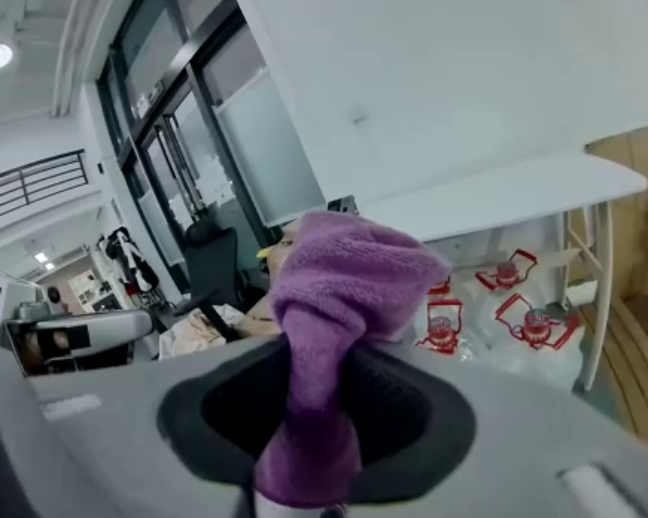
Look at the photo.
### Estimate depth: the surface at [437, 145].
Measured from the camera, the surface at [437, 145] is 0.97m away.

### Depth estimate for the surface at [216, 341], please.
The distance from the camera to the surface at [216, 341] is 1.07m.

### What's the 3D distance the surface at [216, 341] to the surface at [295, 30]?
The surface at [295, 30] lies at a distance from the surface at [216, 341] of about 1.82m.

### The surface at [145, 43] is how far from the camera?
The camera is separated from the surface at [145, 43] by 1.75m.

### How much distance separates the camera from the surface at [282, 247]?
Relative to the camera, the surface at [282, 247] sits at a depth of 1.37m.

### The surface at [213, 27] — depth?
Looking through the camera, the surface at [213, 27] is about 1.23m away.

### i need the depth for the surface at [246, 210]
From the lens, the surface at [246, 210] is about 2.12m away.

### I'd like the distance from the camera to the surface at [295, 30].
The surface at [295, 30] appears at a camera distance of 0.92m.

